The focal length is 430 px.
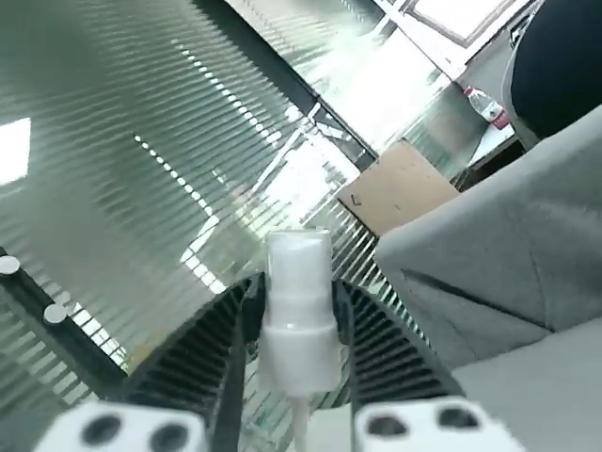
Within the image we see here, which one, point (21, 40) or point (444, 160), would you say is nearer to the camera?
point (21, 40)

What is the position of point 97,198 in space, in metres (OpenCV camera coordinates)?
(-0.333, -0.036, 0.717)

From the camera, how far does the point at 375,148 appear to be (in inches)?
50.86

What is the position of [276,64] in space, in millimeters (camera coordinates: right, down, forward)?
(-58, -435, 1200)

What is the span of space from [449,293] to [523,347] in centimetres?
10.3

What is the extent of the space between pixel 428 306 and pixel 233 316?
16.15 inches

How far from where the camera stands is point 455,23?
2.000 meters

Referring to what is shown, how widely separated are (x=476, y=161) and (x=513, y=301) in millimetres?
1159

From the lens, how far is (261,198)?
934 millimetres

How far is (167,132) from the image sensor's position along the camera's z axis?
2.856 ft

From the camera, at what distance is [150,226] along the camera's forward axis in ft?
2.464

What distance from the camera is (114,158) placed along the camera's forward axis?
77.0cm

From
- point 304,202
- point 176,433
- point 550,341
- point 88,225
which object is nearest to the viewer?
point 176,433

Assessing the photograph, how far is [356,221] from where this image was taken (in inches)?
42.75

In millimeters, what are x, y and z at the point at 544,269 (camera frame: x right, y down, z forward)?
(231, 47, 401)

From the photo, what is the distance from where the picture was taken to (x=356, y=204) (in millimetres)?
1080

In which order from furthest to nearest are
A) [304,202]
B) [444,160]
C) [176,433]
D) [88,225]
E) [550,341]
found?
[444,160] → [304,202] → [88,225] → [550,341] → [176,433]

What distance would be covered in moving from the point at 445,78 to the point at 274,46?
0.878m

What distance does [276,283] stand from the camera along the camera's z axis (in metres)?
0.125

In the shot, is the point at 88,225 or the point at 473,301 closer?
the point at 473,301

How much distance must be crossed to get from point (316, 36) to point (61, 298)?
3.770 ft

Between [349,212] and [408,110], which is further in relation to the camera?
[408,110]

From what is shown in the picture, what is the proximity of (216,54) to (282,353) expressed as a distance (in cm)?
108.0
